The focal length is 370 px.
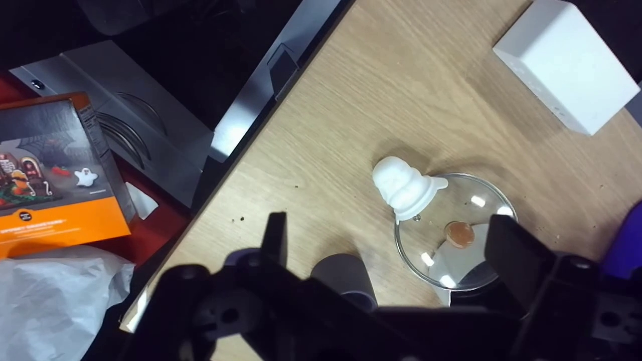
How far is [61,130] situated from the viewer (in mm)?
598

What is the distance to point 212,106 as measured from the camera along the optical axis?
118.2 centimetres

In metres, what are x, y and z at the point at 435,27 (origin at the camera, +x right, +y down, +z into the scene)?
(0.141, -0.190, 0.454)

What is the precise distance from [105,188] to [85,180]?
3.4 cm

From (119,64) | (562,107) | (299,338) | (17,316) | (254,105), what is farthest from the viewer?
(254,105)

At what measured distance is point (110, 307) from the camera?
760 millimetres

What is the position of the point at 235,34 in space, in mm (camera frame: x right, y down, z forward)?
(-259, -444, 1114)

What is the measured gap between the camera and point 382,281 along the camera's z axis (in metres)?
0.64

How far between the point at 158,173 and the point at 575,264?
786 millimetres

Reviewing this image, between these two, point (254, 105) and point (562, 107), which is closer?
point (562, 107)

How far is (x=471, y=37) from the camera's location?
0.47 meters

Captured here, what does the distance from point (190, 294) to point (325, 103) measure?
40.5 centimetres

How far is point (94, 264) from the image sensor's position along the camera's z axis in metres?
0.68

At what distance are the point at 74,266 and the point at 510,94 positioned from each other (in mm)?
772

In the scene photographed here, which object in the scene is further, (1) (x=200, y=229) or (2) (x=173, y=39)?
(2) (x=173, y=39)

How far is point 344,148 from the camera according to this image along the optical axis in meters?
0.51

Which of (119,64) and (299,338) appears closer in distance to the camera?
(299,338)

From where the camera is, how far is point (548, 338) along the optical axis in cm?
7.5

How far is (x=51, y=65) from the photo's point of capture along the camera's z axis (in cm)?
74.0

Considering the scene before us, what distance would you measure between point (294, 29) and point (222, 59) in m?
0.24

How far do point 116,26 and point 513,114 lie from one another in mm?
531

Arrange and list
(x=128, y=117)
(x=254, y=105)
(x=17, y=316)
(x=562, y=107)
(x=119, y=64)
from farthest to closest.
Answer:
(x=254, y=105) → (x=119, y=64) → (x=128, y=117) → (x=17, y=316) → (x=562, y=107)

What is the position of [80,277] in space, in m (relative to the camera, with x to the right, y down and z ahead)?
(-0.433, 0.173, 0.663)
